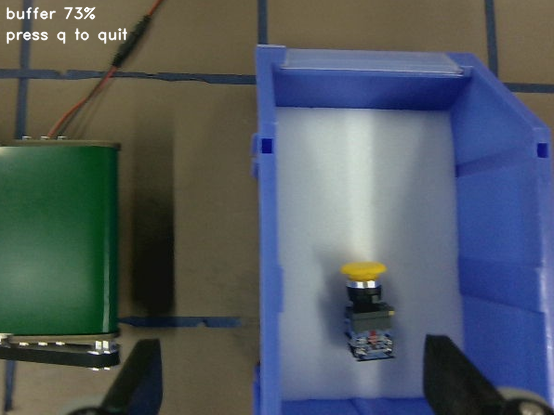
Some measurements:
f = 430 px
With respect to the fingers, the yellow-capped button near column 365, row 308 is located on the right.
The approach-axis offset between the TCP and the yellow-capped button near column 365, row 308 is 201 mm.
